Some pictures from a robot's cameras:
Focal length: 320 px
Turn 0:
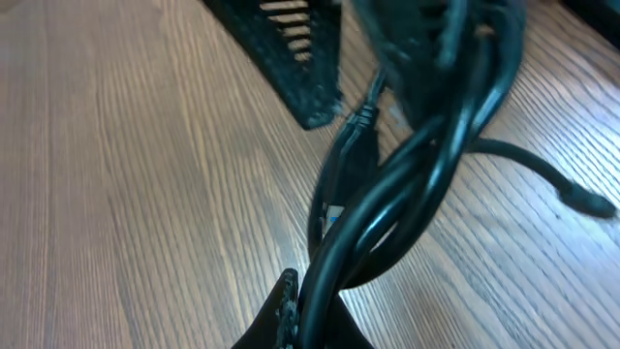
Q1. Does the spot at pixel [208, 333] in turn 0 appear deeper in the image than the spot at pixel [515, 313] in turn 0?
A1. Yep.

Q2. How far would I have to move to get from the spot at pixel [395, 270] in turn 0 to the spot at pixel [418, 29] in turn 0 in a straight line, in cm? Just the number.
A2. 20.6

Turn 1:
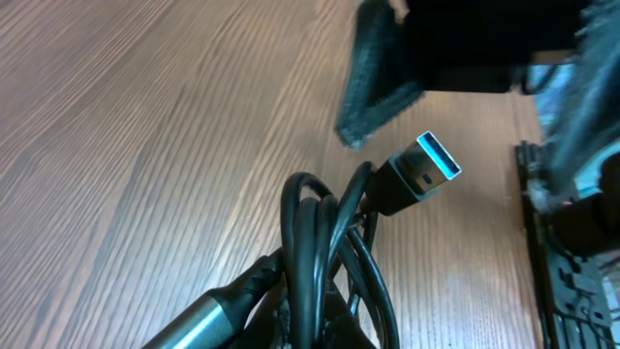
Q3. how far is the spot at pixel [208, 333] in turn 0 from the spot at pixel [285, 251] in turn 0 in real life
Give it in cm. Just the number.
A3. 9.6

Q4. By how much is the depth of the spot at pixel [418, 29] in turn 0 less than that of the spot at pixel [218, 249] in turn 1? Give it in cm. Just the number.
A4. 24.8

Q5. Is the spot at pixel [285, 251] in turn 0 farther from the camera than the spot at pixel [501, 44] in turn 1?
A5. Yep.

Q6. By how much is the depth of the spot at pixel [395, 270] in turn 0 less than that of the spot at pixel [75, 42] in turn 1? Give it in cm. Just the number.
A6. 16.0

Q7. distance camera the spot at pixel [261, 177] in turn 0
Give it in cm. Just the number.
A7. 30.3

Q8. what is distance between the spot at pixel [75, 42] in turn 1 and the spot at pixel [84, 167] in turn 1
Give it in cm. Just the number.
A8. 19.0

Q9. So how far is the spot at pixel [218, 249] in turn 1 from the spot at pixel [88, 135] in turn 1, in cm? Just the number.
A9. 19.5

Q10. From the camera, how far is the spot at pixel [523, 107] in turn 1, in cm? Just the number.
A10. 54.2

